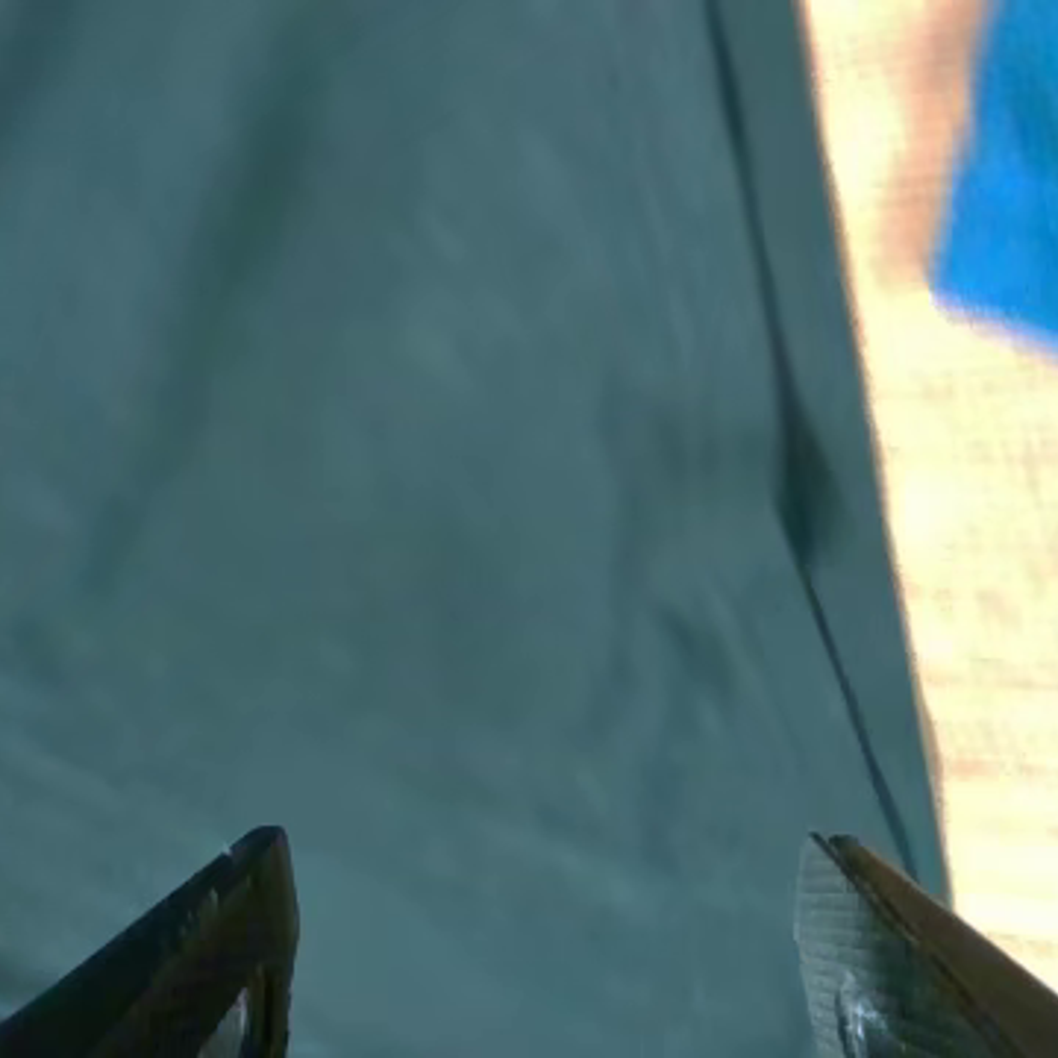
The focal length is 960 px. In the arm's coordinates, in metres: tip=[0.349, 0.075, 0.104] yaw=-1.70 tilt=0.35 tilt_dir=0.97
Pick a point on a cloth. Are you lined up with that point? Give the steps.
Cloth: pixel (260, 474)
Going straight down, the gripper lands at: (740, 556)
Offset right in the image: about -0.118 m
Offset up in the image: about 0.008 m
Image right, in the arm's axes = (cos(yaw), sin(yaw)) = (cos(-1.70), sin(-1.70)) = (-0.129, -0.992)
Image up, in the arm's axes = (-sin(yaw), cos(yaw)) = (0.992, -0.129)
Move = offset right * image right + offset up * image up = -0.118 * (-0.129, -0.992) + 0.008 * (0.992, -0.129) = (0.023, 0.116) m
New position = tip + move = (0.349, 0.075) + (0.023, 0.116) = (0.372, 0.191) m
Distance to move = sqrt(0.023^2 + 0.116^2) = 0.118 m
Lined up (within 0.02 m)? 0.118 >= 0.02, so no
